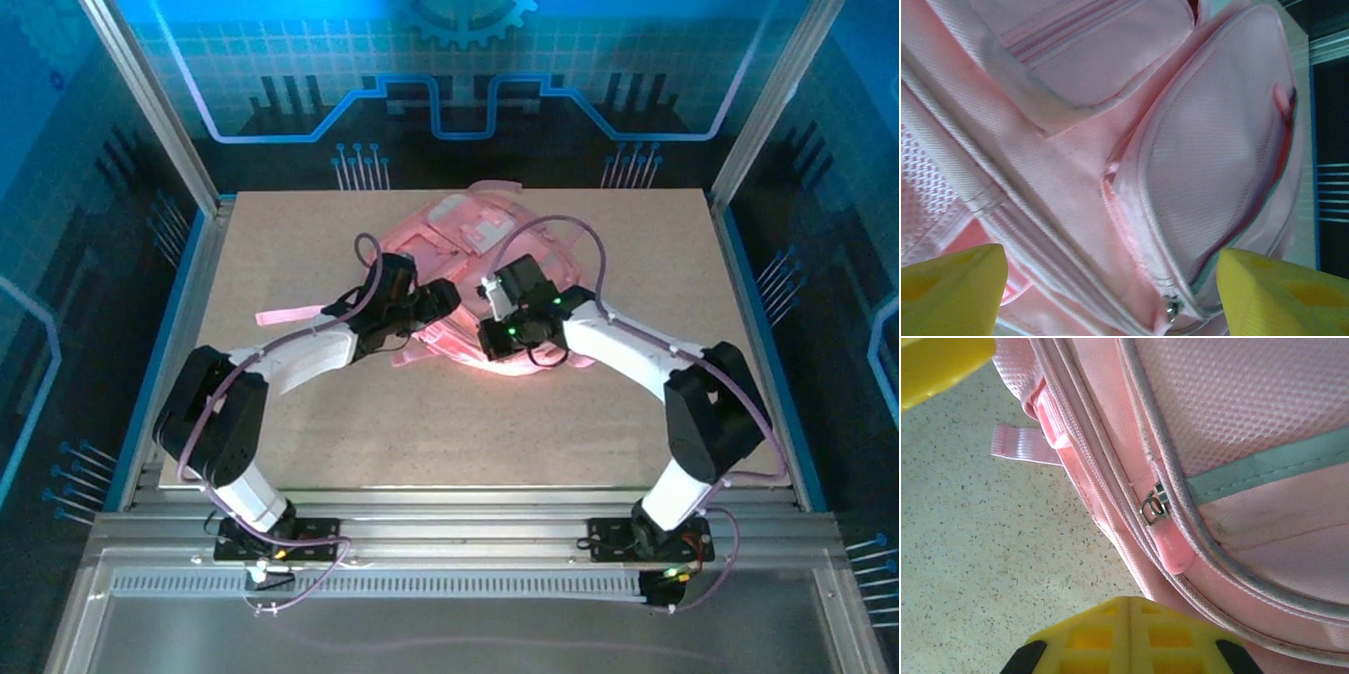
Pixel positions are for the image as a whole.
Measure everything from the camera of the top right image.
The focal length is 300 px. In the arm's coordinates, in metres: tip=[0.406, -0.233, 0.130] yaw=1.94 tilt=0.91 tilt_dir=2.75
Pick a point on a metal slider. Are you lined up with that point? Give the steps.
Metal slider: pixel (1171, 306)
Where the gripper would land if it went straight down: (1084, 255)
Gap right in the image ≈ 0.064 m
Gap up in the image ≈ -0.035 m
Image right, in the arm's axes = (cos(yaw), sin(yaw)) = (cos(1.94), sin(1.94)) = (-0.361, 0.933)
Image up, in the arm's axes = (-sin(yaw), cos(yaw)) = (-0.933, -0.361)
Move = gap right * image right + gap up * image up = 0.064 * (-0.361, 0.933) + (-0.035) * (-0.933, -0.361) = (0.010, 0.072) m
Goal = tip + move = (0.406, -0.233) + (0.010, 0.072) = (0.416, -0.161) m
Distance to move = sqrt(0.010^2 + 0.072^2) = 0.073 m
Lined up (within 0.02 m)? 0.073 >= 0.02, so no
